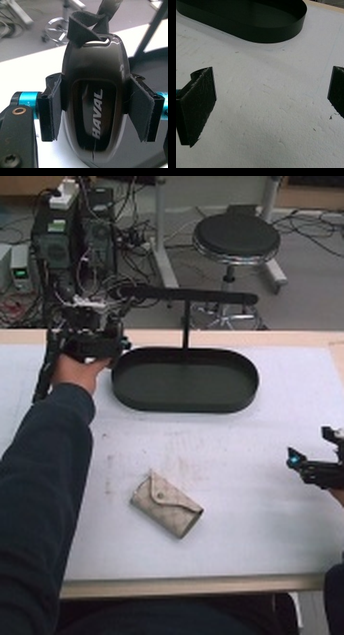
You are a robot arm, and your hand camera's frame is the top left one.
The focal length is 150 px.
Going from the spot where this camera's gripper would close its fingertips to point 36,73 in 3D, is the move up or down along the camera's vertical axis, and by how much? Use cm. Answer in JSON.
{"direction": "up", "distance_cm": 2.5}

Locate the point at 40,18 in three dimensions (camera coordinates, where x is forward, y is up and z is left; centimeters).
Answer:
(143.5, 62.4, 41.1)

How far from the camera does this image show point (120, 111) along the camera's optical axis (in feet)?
0.308

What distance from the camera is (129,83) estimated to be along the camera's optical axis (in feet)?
0.312

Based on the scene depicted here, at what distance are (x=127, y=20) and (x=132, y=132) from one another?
1.534 meters

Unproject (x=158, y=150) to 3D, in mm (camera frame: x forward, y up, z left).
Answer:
(202, -88, -99)

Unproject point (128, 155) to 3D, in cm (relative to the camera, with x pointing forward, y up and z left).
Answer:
(19.5, -9.2, -5.7)

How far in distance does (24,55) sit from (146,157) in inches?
44.69

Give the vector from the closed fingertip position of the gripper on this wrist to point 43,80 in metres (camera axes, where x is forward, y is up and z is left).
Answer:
(0.136, 0.013, 0.075)

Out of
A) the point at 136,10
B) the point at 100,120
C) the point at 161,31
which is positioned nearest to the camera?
the point at 100,120

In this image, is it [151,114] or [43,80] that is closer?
[151,114]

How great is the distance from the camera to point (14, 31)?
128.4 centimetres

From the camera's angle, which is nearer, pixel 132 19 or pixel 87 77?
pixel 87 77

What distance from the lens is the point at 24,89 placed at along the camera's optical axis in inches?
9.32

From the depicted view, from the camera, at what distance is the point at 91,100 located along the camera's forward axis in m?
0.094

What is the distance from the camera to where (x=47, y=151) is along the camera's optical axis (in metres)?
0.188

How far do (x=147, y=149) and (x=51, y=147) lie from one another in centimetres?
12.6

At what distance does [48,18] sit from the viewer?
1449 mm

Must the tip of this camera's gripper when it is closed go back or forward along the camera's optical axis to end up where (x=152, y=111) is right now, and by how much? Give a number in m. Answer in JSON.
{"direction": "back", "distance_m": 0.042}

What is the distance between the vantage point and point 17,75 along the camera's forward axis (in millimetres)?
251

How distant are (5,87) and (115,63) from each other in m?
0.202

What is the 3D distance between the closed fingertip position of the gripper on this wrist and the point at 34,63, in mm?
189

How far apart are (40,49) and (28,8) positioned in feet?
2.023

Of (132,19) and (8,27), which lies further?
(132,19)

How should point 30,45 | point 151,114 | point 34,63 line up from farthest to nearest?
point 30,45
point 34,63
point 151,114

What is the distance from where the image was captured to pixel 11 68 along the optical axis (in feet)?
0.845
